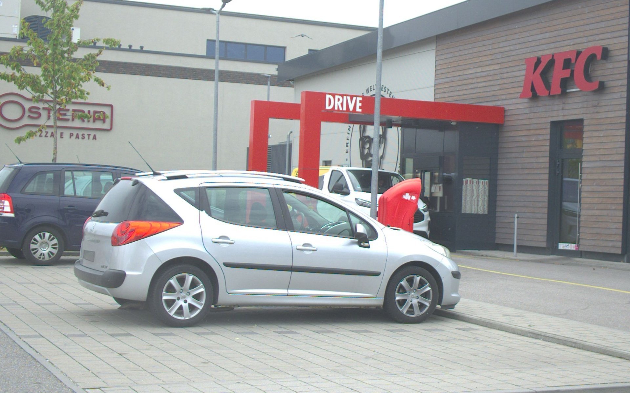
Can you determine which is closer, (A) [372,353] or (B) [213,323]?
(A) [372,353]

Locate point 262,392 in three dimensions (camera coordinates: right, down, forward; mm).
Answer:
(-337, 1348, 7610)

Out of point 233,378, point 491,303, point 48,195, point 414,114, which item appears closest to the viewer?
point 233,378

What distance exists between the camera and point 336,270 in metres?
11.3

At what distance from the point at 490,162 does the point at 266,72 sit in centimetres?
2412

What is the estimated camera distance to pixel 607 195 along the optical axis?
23.5 meters

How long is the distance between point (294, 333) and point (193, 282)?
1087mm

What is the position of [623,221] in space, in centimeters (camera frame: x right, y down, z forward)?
(635, 59, 2301)

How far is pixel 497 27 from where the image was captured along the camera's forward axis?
27586 millimetres

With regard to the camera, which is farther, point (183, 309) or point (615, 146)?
point (615, 146)

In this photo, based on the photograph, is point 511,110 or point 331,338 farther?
point 511,110

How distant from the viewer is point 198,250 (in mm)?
10743

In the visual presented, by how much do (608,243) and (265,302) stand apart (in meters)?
14.0

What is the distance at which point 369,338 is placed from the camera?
10.7 metres

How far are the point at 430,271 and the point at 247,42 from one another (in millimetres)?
42704

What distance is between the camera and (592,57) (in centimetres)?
2380

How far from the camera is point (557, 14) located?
25366 mm

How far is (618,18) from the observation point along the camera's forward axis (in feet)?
76.7

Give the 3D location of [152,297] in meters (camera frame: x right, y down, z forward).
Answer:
(-1.50, 0.98, 10.56)

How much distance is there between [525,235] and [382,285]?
13754 millimetres

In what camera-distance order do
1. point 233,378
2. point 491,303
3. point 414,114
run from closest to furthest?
point 233,378, point 491,303, point 414,114

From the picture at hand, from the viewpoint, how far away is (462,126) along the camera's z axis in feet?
87.9

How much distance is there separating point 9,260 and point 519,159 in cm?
1300
